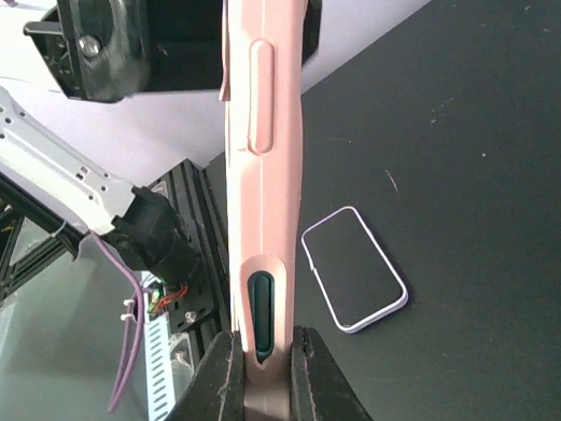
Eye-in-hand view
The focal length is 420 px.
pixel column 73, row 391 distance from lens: 22.6 in
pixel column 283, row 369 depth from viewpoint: 3.3 in
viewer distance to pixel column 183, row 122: 31.9 in
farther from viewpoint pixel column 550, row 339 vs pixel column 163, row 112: pixel column 163, row 112
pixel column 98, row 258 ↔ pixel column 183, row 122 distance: 12.1 in
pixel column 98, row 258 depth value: 30.4 in
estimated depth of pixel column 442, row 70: 23.9 in
